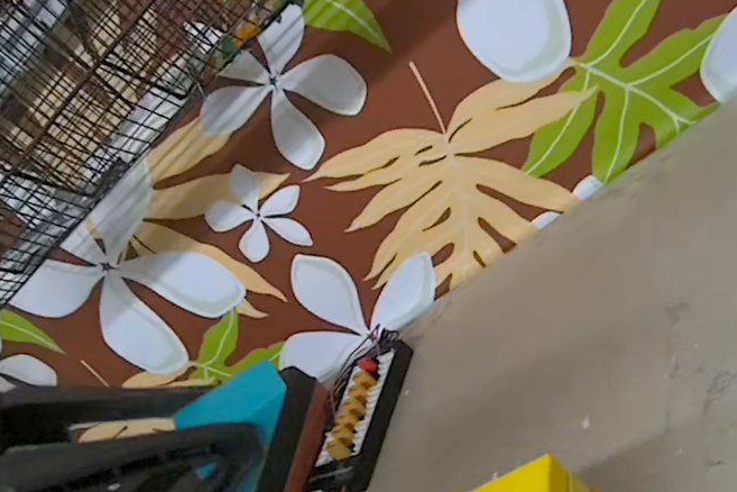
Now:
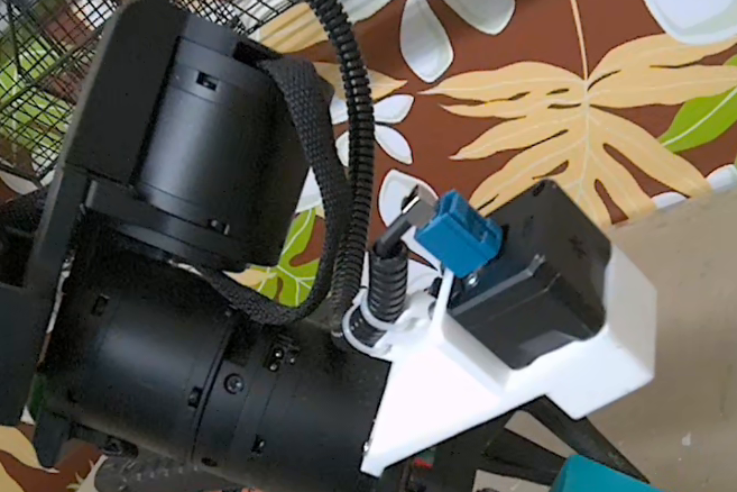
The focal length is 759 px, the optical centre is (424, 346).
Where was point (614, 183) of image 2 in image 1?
[495, 217]
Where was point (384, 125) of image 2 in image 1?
[278, 216]
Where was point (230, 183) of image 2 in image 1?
moved
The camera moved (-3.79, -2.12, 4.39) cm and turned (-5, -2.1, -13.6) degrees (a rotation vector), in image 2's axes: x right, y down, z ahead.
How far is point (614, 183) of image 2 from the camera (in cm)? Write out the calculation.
Same point in image 1: (495, 217)
Lens distortion: small, but non-square pixels can throw off triangulation
Estimated depth ~ 63.4 cm
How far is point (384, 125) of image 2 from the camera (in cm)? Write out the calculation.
Same point in image 1: (278, 216)
Lens distortion: small, but non-square pixels can throw off triangulation
Estimated depth ~ 65.9 cm
